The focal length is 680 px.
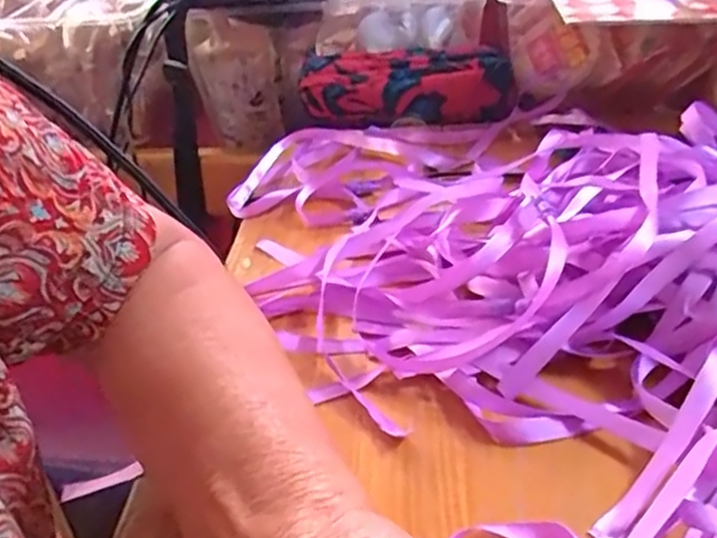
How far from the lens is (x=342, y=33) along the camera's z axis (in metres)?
0.611

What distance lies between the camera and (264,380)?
238 mm

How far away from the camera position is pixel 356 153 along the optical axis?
0.525 m

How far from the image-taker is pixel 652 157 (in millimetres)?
381

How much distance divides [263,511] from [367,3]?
1.694ft

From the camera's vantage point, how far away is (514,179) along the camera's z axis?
1.597 feet

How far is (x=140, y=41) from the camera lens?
614 mm

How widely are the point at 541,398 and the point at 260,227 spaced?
0.249 meters

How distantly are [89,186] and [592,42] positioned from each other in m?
0.470

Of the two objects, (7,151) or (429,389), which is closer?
(7,151)

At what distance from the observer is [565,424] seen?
0.943ft

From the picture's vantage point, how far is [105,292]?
279mm

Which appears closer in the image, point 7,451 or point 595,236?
point 7,451

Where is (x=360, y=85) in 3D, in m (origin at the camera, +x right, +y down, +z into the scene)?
(0.002, -0.152, 0.568)

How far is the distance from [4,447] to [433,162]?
336mm

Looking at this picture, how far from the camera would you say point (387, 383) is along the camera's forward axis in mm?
324

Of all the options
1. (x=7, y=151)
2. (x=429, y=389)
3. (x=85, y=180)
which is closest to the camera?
(x=7, y=151)

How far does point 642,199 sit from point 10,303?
11.47 inches

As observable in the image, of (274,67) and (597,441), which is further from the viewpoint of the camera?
(274,67)

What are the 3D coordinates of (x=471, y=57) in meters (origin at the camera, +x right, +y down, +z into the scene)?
(0.093, -0.174, 0.563)

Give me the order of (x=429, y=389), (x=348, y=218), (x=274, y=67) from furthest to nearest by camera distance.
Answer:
(x=274, y=67) → (x=348, y=218) → (x=429, y=389)

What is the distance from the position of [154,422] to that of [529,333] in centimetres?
17.3

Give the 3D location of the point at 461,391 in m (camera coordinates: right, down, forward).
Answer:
(0.046, 0.054, 0.302)
